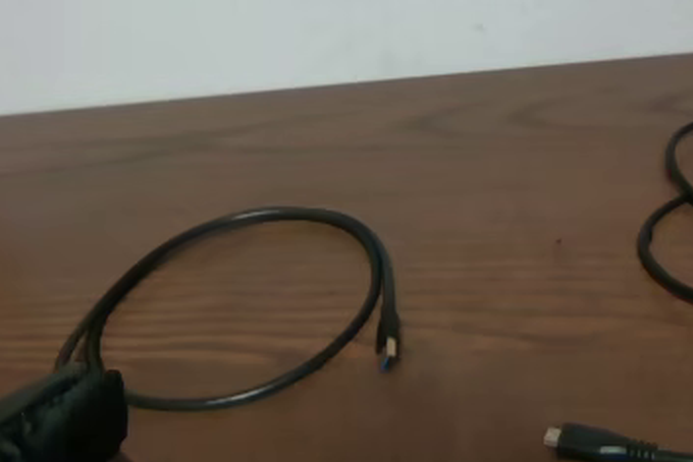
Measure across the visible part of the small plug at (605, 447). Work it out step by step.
True size ≈ 4.5 cm
Endpoints: (544, 435), (654, 458)
Size in pixels = √((654 − 544)² + (458 − 435)²) = 112 px
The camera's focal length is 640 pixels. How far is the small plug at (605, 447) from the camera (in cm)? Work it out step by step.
Distance from the camera = focal length × true size / size in pixels = 640 × 4.5 / 112 = 25.7 cm
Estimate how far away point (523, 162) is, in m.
0.474
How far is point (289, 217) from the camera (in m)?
0.446
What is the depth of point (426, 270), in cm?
38.4
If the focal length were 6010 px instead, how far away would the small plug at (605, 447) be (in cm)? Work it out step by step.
Distance from the camera = focal length × true size / size in pixels = 6010 × 4.5 / 112 = 241.5 cm
